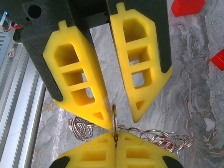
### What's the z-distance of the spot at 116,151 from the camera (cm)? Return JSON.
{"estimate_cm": 6.8}

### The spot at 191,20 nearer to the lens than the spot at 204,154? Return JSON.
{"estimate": false}

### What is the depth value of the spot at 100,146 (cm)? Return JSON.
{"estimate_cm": 7.3}

